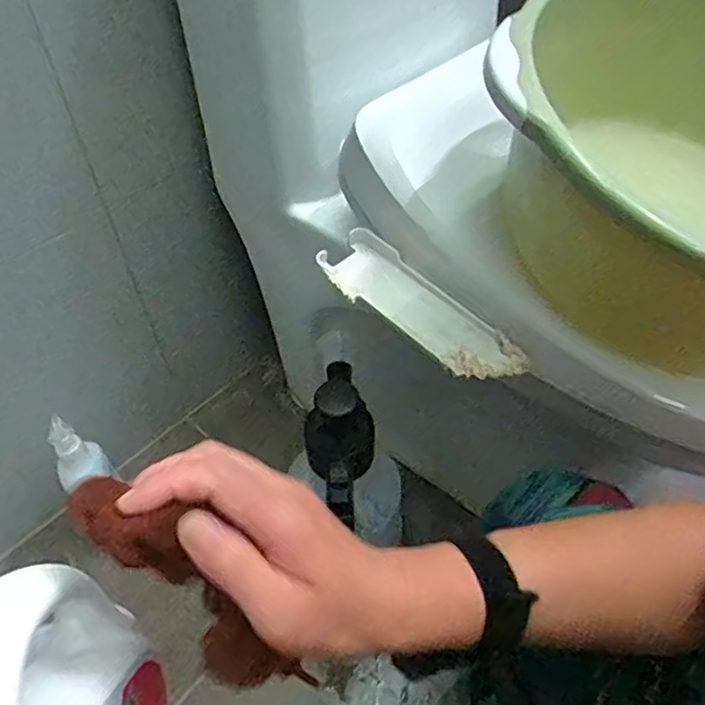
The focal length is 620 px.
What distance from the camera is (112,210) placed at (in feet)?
2.282

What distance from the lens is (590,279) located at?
439 millimetres

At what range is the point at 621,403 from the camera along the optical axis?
0.472 metres

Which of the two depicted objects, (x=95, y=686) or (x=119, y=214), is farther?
(x=119, y=214)

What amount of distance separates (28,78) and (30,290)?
8.88 inches

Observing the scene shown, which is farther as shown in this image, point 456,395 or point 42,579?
point 456,395

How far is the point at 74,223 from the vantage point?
2.206ft

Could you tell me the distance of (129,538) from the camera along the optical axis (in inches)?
10.79

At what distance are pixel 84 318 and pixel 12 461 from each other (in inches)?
7.83

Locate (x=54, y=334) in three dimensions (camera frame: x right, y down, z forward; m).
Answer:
(-0.351, -0.021, 0.728)

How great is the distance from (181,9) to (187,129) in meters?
0.126

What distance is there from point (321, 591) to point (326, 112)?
2.022ft

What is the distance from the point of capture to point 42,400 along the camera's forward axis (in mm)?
756

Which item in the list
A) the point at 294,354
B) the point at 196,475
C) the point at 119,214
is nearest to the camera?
the point at 196,475

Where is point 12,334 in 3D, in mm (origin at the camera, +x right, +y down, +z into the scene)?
(-380, -20, 691)

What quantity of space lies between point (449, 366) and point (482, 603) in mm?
204

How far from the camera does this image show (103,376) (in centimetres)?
79.7

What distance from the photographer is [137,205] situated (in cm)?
71.0

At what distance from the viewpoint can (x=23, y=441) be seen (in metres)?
0.761

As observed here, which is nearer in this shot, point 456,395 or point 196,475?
point 196,475

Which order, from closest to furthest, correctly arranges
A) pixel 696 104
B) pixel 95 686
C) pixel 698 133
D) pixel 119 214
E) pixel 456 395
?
pixel 95 686 < pixel 696 104 < pixel 698 133 < pixel 456 395 < pixel 119 214

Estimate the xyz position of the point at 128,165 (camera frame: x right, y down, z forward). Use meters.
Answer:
(-0.245, -0.205, 0.677)

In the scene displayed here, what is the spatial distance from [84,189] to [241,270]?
224 mm
